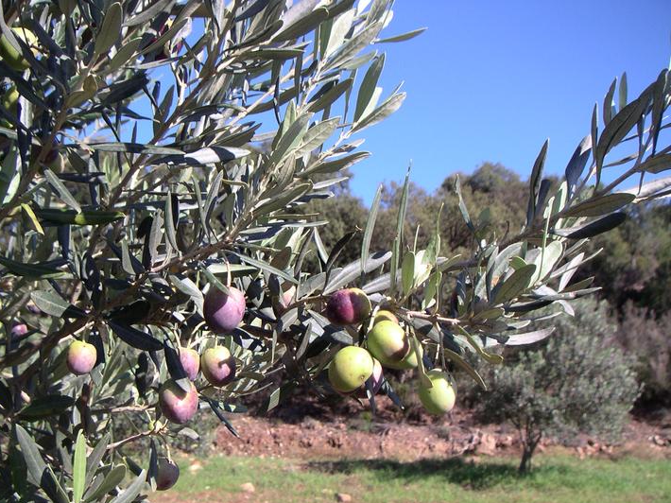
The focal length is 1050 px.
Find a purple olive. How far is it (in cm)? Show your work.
Pixel: (224, 309)
Edge pixels: (216, 332), (232, 287)
Span in the image = sqrt((232 - 216)^2 + (332 - 287)^2) = 48 px
Actual span ≈ 2.3 cm
Depth = focal length * actual span / span in the image = 1050 * 2.3 / 48 = 50.3 cm
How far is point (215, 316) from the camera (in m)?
0.513
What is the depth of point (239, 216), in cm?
51.3
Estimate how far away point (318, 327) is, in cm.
51.9
